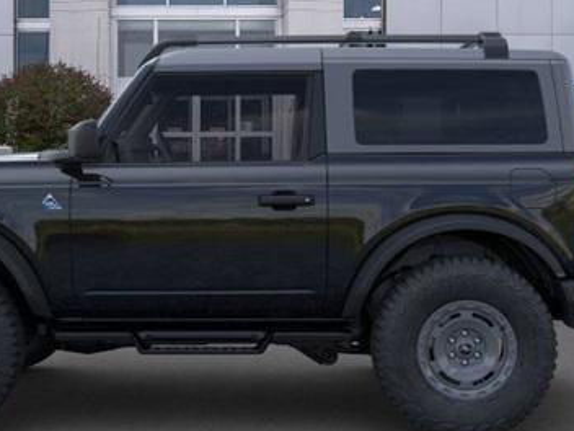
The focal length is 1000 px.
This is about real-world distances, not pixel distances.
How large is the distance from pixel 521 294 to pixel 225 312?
149cm

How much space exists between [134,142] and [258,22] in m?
23.6

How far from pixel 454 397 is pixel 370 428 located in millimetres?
549

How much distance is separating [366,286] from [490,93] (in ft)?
4.00

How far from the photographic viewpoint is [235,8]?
28.2 m

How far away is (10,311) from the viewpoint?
16.7 feet

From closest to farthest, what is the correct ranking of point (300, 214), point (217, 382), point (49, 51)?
point (300, 214) < point (217, 382) < point (49, 51)

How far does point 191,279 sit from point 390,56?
5.23 ft

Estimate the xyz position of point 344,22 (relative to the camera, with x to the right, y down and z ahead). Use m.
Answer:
(1.74, -5.80, 29.86)

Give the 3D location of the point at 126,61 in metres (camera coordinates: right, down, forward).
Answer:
(-4.55, -4.36, 28.02)

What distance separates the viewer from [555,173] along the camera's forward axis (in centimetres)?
515

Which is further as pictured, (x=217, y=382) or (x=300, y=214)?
(x=217, y=382)

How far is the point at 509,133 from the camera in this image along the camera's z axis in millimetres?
5263

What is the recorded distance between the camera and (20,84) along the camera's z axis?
76.3 feet

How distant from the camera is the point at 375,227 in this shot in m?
5.11

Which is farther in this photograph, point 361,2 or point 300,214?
point 361,2

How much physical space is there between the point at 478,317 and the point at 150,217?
1733 millimetres

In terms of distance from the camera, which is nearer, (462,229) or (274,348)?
(462,229)

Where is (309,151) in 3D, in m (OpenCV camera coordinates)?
(0.11, -0.34, 5.23)

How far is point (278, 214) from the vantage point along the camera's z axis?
509cm

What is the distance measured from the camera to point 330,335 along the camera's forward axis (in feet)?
17.3

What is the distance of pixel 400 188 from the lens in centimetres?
513

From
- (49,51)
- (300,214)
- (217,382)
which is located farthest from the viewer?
(49,51)
